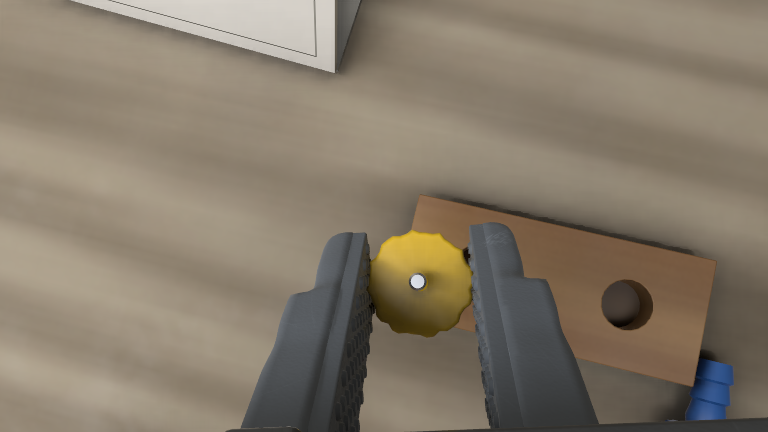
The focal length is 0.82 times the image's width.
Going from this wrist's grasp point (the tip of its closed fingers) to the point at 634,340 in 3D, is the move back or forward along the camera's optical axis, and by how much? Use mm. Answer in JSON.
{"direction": "forward", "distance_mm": 84}

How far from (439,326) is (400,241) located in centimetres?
2.2

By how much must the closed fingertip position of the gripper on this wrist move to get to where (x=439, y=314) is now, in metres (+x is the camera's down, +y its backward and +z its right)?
(0.011, 0.015, 0.004)

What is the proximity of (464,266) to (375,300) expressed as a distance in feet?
0.074

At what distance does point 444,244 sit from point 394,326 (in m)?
0.023

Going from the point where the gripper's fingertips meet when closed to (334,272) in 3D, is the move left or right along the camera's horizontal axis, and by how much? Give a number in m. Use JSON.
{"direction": "left", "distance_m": 0.020}

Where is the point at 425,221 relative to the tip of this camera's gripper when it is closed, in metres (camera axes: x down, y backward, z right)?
(-0.010, -0.097, 0.008)

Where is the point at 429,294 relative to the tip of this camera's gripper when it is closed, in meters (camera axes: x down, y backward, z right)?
(0.007, 0.014, 0.001)

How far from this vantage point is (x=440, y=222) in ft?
0.853

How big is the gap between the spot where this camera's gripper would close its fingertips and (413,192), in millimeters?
124

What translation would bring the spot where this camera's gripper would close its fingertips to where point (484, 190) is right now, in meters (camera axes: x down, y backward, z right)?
(-0.023, -0.119, 0.035)

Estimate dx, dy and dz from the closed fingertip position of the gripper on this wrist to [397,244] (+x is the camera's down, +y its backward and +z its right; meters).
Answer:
(-0.005, 0.012, -0.006)

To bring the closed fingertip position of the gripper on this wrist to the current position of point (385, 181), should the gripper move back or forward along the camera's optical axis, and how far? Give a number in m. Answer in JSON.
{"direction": "forward", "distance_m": 0.124}

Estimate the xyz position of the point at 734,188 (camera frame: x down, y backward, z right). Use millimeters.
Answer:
(-12, -271, 150)

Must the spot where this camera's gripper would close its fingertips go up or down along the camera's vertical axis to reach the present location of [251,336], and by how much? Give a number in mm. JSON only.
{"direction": "down", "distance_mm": 42}

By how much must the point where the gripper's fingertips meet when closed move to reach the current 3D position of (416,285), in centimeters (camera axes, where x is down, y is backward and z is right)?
(0.4, 2.1, -0.2)

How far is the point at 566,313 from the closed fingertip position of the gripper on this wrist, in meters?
0.111

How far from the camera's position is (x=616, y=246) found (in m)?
0.252

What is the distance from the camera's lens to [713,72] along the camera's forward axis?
0.912ft

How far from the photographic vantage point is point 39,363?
29.3 cm
